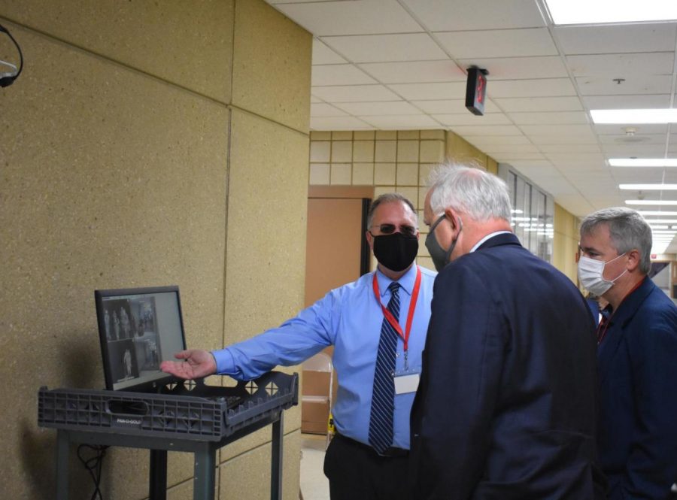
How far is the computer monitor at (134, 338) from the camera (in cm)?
211.1
